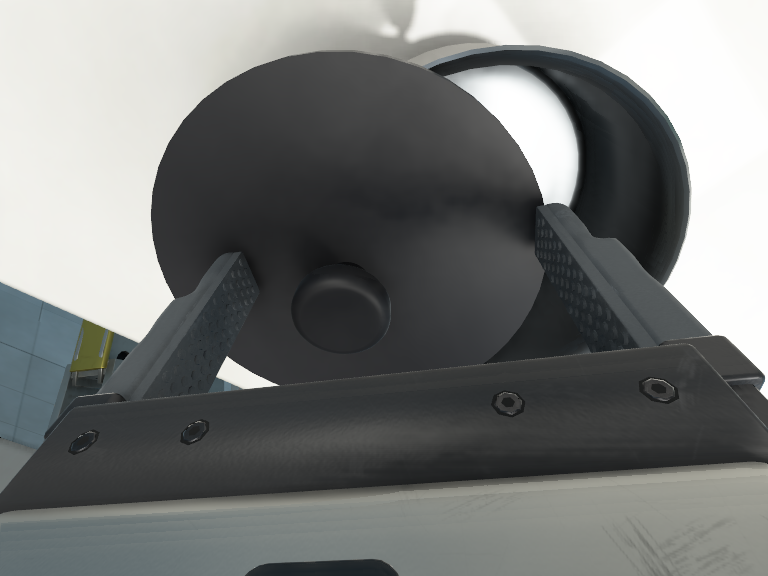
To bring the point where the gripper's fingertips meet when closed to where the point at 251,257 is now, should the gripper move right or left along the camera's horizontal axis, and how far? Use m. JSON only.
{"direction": "left", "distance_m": 0.054}

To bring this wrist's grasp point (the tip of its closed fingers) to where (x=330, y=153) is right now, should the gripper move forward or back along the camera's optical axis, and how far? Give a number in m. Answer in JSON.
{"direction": "back", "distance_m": 0.019}

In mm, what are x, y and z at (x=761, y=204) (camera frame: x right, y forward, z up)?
(241, 250, 53)

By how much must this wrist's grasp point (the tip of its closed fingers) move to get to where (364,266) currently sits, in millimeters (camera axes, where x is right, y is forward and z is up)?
(-9, 4, -5)

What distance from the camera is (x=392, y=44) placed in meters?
0.209

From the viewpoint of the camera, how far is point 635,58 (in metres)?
0.208

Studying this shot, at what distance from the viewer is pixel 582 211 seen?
9.35 inches

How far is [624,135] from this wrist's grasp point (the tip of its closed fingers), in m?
0.115

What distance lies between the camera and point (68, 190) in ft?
0.860

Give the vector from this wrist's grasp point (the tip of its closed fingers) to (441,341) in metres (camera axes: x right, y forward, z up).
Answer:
(0.025, 0.028, -0.038)

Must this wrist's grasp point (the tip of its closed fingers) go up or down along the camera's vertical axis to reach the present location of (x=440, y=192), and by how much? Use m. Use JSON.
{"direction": "up", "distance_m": 0.020}

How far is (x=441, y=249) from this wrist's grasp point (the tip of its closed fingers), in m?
0.021

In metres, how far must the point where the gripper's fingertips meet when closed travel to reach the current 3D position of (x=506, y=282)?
0.052

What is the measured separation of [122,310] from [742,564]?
14.77 inches

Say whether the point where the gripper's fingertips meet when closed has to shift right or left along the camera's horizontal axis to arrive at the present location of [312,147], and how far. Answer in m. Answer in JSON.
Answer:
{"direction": "left", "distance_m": 0.025}

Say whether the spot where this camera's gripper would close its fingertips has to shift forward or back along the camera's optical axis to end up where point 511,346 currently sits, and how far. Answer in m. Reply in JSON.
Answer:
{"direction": "forward", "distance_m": 0.075}

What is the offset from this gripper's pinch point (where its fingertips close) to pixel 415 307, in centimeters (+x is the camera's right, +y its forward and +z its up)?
(1.2, 1.6, -2.2)

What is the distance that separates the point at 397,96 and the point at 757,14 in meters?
0.210

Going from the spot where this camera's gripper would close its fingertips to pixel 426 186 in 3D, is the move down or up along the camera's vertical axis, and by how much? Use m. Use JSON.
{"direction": "up", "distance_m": 0.022}

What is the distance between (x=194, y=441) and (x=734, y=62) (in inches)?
11.69
